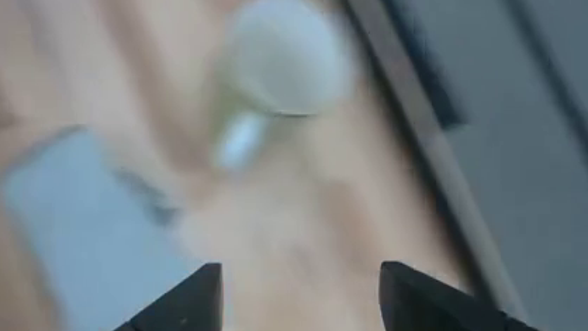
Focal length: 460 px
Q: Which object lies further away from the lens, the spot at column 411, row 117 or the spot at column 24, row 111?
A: The spot at column 411, row 117
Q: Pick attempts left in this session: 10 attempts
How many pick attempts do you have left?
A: 10 attempts left
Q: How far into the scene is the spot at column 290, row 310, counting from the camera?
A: 395 mm
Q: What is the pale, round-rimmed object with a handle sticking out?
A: It looks like a mug.
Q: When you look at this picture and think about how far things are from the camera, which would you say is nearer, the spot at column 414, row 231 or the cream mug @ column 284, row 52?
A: The cream mug @ column 284, row 52
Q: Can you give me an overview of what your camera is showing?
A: I see a blurry view of a light wooden surface with a pale mug and a flat, light blue-grey rectangular object on it. A large dark grey area with a straight edge runs along the right side. The black fingers of my gripper show at the bottom.
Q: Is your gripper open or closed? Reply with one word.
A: Open
